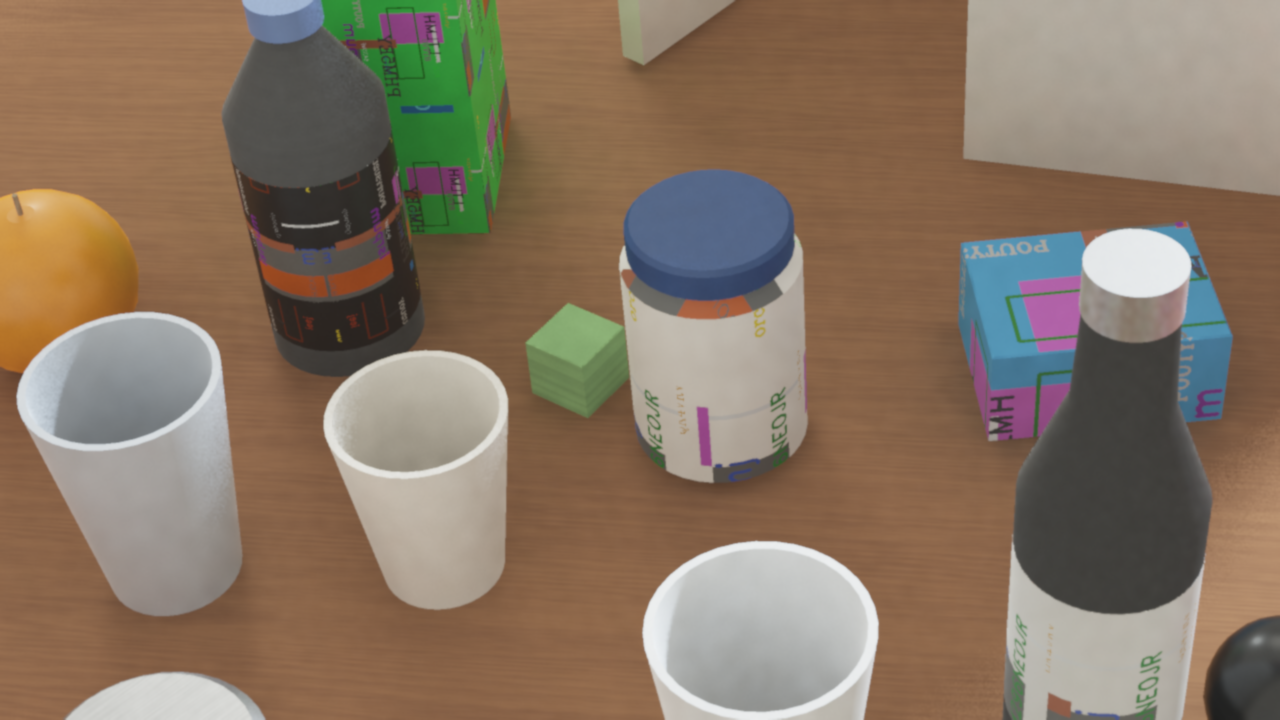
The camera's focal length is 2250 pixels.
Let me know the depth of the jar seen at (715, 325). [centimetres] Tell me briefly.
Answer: Roughly 84.5 centimetres.
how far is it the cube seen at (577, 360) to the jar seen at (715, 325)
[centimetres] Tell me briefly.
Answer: approx 9.8 centimetres
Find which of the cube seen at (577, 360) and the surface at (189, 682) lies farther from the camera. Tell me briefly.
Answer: The cube seen at (577, 360) lies farther out.
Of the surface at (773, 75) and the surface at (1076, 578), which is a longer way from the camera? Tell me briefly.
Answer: Looks like the surface at (773, 75).
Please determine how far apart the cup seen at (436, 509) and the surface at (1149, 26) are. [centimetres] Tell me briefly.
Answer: Approximately 39.0 centimetres.
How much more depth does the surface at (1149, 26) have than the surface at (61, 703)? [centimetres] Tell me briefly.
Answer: About 13.2 centimetres.
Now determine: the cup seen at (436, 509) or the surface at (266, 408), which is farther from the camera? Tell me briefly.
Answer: the surface at (266, 408)
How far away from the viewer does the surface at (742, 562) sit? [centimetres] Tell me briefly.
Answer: The camera is 75.1 centimetres from the surface at (742, 562).
